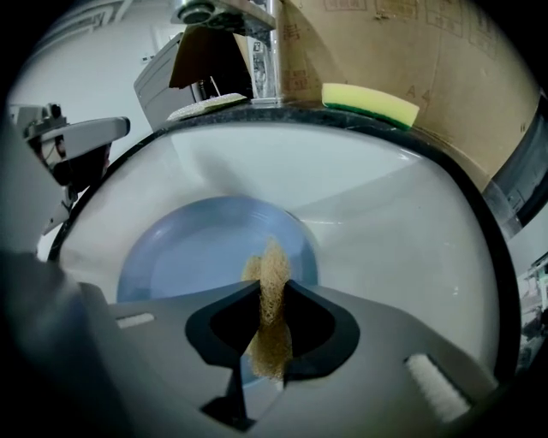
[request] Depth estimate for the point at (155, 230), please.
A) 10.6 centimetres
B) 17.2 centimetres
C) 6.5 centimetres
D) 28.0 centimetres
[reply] B
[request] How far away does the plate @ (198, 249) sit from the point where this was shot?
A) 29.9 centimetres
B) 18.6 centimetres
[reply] B
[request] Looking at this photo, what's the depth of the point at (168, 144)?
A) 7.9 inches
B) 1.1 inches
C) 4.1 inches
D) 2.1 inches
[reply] A
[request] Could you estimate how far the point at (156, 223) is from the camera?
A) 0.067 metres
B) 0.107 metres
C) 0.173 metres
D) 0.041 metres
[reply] C
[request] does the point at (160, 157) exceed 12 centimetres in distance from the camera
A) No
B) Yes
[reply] B
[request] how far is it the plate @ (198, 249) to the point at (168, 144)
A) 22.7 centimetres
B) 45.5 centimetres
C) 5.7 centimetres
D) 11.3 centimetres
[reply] A
